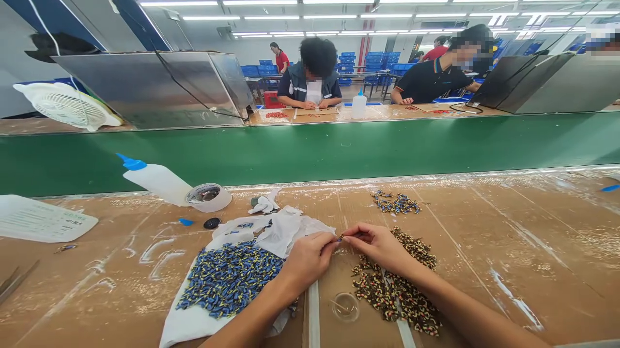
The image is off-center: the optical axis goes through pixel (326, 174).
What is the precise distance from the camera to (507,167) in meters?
1.048

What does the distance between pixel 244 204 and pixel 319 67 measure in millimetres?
1209

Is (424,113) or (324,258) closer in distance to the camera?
(324,258)

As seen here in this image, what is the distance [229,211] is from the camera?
404mm

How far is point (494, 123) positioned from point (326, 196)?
1.283 m

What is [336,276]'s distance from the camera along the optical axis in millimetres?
276

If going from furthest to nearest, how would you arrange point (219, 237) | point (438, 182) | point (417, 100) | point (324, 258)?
point (417, 100) → point (438, 182) → point (219, 237) → point (324, 258)

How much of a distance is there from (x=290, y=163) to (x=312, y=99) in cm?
69.4

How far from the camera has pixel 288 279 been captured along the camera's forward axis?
8.92 inches

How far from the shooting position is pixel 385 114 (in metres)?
1.022

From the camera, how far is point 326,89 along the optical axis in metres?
1.165

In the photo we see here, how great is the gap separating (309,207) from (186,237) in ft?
0.949

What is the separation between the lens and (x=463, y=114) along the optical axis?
3.320 ft

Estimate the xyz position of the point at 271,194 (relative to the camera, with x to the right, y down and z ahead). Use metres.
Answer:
(-0.158, 0.078, 0.442)

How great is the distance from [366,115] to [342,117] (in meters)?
0.158

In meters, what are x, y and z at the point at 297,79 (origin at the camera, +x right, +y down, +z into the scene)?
(-0.204, -0.890, 1.092)

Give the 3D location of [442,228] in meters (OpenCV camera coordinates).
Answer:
(0.268, 0.168, 0.353)

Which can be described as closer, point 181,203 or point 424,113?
point 181,203

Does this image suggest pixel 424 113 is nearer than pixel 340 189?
No

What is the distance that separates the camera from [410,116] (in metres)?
0.999

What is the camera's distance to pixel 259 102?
11.635 feet

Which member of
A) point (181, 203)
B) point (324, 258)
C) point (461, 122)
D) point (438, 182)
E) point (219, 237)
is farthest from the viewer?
point (461, 122)

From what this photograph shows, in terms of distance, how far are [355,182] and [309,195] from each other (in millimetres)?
155
